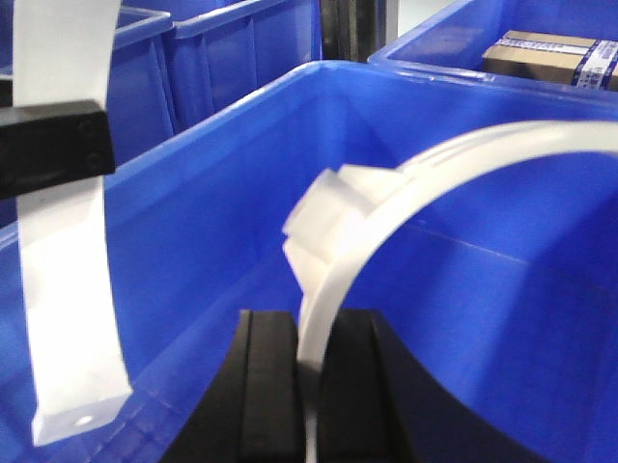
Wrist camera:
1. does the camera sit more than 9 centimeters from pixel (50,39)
yes
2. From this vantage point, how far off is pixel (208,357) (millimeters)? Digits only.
376
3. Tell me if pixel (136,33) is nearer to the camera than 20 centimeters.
no
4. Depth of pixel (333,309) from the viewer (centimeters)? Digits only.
10.0
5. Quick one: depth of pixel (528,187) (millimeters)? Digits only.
407
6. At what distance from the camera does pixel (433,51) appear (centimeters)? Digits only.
56.6
